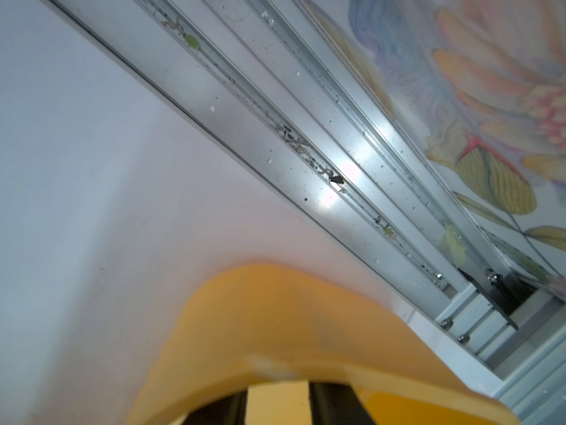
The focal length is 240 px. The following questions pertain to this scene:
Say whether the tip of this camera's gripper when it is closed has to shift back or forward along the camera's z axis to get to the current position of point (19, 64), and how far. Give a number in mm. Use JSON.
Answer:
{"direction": "back", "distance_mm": 17}

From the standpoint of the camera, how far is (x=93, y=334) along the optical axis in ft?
0.40

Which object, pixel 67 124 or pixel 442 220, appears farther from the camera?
pixel 442 220

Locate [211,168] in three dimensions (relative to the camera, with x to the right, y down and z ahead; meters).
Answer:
(-0.032, -0.019, 0.105)

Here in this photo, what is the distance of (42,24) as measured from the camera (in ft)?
0.25

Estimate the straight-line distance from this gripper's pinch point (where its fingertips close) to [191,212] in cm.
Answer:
6.2

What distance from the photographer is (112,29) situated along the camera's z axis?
89 millimetres

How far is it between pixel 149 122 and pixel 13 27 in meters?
0.05

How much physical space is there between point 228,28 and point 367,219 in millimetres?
136

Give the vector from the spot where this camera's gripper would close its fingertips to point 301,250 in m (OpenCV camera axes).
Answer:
(0.013, -0.027, 0.033)

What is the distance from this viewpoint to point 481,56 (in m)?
0.08

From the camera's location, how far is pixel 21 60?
0.08 metres

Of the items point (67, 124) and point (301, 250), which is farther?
point (301, 250)

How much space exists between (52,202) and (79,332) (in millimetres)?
64

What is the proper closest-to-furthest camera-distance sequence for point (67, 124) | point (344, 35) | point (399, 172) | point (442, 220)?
point (67, 124) < point (344, 35) < point (399, 172) < point (442, 220)

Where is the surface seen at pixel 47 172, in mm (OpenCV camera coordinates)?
(-94, -15, 92)

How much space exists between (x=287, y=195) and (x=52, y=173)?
0.10 meters

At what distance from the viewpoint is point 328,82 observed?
140 mm

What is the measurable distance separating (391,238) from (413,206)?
2.8 centimetres

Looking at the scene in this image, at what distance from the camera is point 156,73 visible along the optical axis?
0.10 meters

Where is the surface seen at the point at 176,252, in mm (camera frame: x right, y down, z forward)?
(-52, 18, 115)

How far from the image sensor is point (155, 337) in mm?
129

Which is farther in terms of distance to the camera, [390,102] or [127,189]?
[390,102]

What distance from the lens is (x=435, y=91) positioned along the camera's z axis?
0.372 ft

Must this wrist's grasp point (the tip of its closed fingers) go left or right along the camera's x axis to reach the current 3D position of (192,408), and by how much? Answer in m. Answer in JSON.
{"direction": "left", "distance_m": 0.019}

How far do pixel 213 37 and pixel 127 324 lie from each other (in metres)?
0.14

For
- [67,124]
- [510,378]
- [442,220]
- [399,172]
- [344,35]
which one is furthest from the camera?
[510,378]
